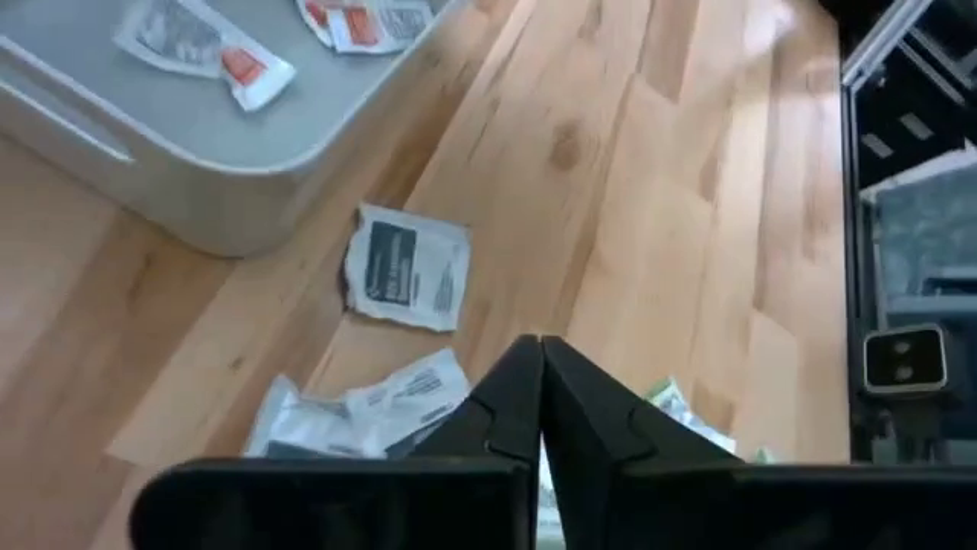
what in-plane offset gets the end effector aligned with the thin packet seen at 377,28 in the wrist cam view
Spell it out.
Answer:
Seven centimetres to the left and nine centimetres up
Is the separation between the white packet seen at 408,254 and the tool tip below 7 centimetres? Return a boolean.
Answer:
False
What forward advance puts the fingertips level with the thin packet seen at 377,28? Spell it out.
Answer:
Seventeen centimetres
